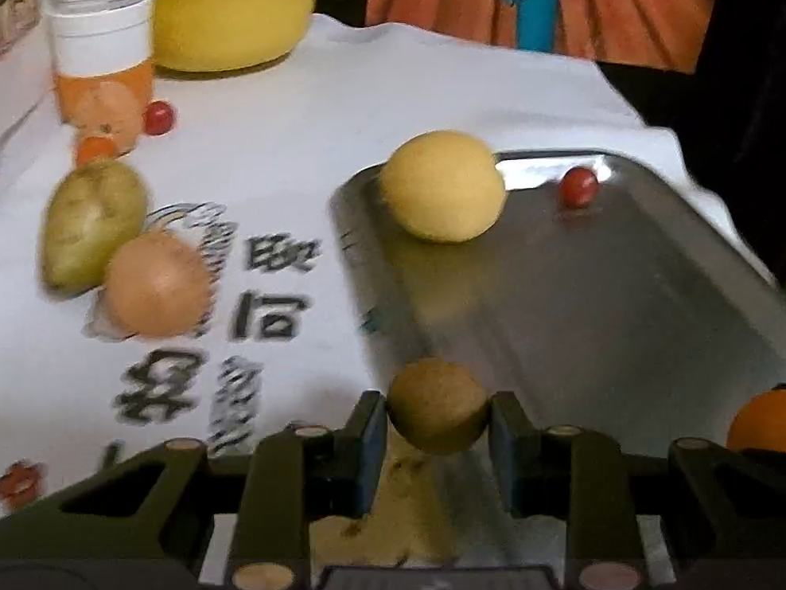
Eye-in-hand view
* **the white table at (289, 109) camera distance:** 0.44 metres
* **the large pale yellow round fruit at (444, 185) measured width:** 0.06 metres
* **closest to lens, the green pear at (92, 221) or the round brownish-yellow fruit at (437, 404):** the round brownish-yellow fruit
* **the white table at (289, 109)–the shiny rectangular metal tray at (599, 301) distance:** 0.28 metres
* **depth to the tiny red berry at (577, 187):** 0.35 metres
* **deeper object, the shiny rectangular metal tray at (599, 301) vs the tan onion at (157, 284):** the shiny rectangular metal tray
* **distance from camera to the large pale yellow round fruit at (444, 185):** 0.29 metres
